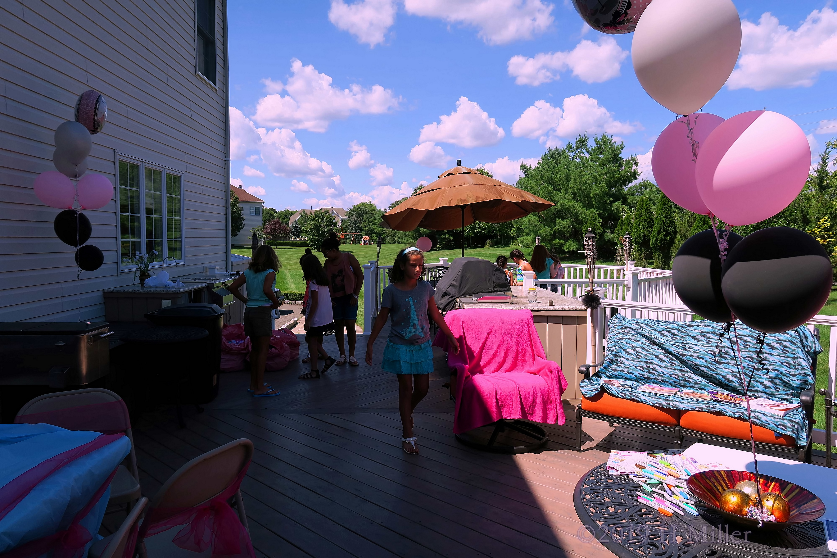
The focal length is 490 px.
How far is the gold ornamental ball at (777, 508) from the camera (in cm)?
217.2
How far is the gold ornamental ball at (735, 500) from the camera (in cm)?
221.7
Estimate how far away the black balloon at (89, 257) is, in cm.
459.0
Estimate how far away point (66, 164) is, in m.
4.172
